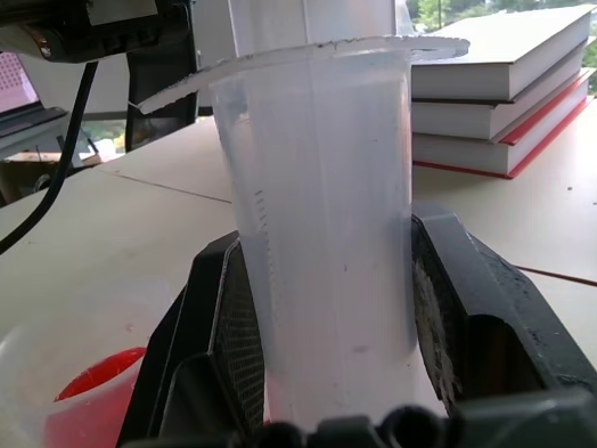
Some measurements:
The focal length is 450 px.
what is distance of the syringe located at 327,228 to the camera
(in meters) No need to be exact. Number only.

0.08

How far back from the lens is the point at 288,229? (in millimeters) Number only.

80

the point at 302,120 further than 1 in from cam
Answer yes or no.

Yes.

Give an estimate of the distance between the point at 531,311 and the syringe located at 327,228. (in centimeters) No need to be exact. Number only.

3

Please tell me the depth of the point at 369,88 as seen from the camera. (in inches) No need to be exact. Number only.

3

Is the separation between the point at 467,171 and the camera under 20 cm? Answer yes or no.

No.

